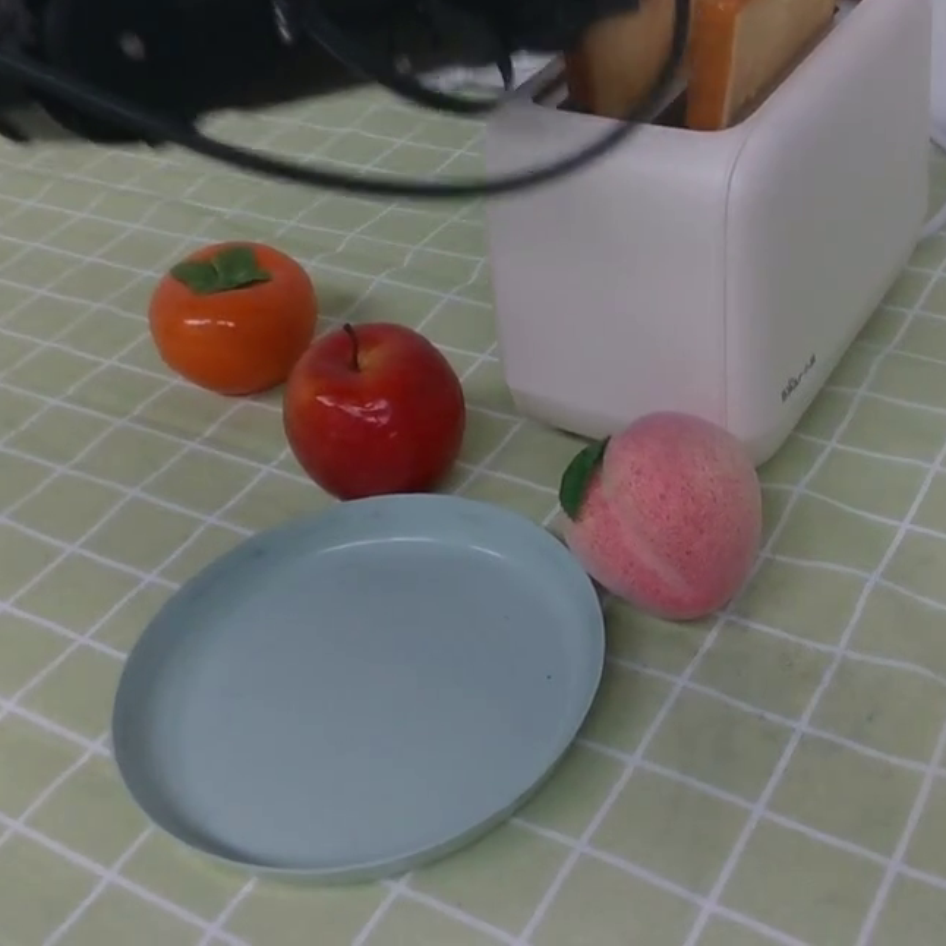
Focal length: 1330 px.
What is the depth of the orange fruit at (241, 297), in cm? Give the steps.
Real size: about 8.2 cm
Opposite edges: (198, 384), (267, 246)
Apparent size = sqrt((267 - 198)^2 + (384 - 246)^2) = 154 px
Distance from the camera = focal length * real size / apparent size = 1330 * 8.2 / 154 = 70.8 cm
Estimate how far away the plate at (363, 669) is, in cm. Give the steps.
Real size: about 18.5 cm
Opposite edges: (123, 779), (599, 603)
Apparent size = sqrt((599 - 123)^2 + (779 - 603)^2) = 507 px
Distance from the camera = focal length * real size / apparent size = 1330 * 18.5 / 507 = 48.5 cm
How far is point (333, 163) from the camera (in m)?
0.907
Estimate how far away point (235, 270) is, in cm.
67.1
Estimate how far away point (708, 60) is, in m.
0.482
